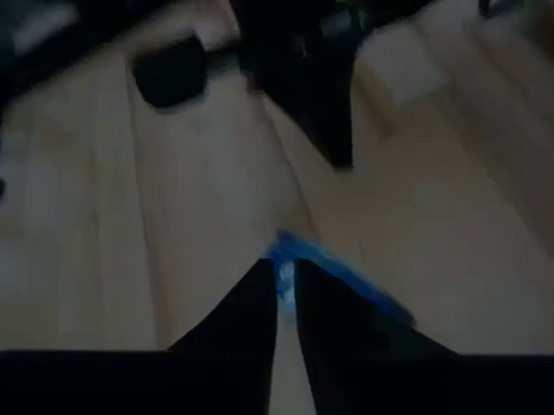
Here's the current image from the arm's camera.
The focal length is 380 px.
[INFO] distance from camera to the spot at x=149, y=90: 19 cm
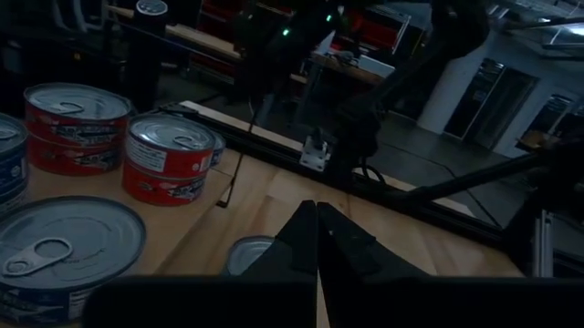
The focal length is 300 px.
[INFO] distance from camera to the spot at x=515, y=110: 468 cm
